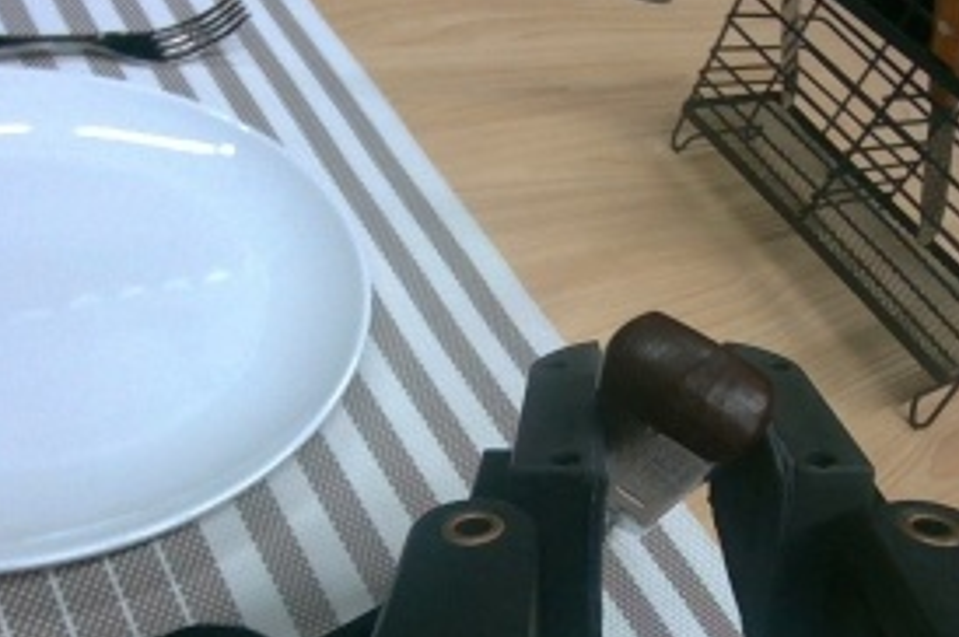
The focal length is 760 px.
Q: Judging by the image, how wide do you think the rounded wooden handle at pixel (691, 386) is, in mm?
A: 11 mm wide.
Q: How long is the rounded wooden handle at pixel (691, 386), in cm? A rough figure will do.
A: I'd guess 2 cm.
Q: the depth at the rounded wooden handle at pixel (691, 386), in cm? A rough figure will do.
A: Its depth is about 8 cm.
